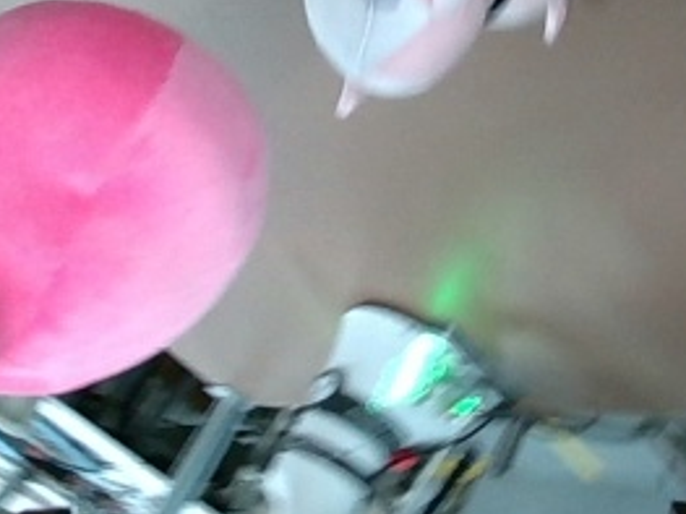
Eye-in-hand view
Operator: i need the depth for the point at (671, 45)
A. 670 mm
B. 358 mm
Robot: A
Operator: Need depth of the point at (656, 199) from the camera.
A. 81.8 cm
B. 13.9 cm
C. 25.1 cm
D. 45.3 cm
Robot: A
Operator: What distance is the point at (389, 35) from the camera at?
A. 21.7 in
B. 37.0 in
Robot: A
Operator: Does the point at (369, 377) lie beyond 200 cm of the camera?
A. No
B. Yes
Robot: A
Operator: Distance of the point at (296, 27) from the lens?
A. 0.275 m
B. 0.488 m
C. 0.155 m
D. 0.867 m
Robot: D
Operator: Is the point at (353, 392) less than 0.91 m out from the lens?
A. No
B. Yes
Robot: A
